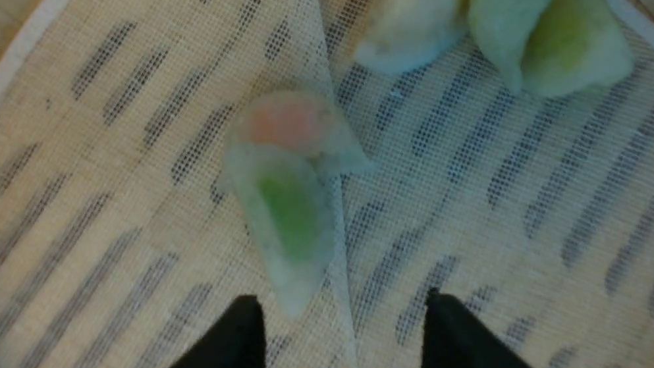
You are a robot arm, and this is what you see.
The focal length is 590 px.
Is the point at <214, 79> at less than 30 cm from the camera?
yes
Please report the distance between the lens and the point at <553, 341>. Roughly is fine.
17 cm
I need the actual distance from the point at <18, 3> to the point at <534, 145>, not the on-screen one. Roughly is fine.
16 cm
